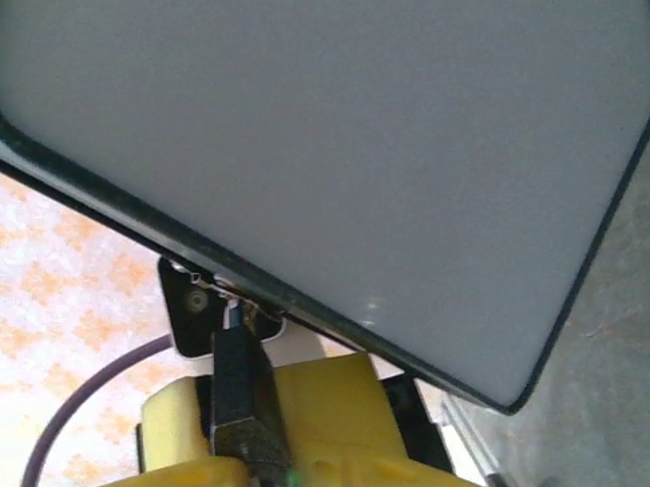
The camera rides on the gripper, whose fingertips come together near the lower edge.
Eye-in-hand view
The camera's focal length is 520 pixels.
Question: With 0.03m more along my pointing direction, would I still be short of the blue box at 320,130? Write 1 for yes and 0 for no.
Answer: 0

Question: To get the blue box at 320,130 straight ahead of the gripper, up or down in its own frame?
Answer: Up.

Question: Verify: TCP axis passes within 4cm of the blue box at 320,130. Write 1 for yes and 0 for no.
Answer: 0

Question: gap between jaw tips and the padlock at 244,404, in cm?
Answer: Approximately 1.6cm.

